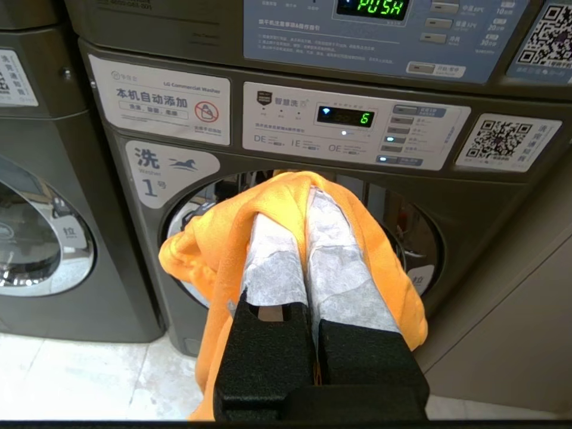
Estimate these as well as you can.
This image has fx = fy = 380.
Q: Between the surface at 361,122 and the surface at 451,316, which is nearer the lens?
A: I'd say the surface at 361,122.
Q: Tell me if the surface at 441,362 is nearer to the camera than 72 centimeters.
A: No.
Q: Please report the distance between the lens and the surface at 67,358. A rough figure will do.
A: It's about 116 centimeters away.
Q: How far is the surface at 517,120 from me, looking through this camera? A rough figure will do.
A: Approximately 50 centimeters.
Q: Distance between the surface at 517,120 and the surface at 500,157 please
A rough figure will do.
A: I'd say 6 centimeters.
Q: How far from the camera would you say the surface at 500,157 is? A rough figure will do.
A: 55 centimeters.
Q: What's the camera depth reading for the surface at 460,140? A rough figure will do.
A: Somewhere near 53 centimeters.
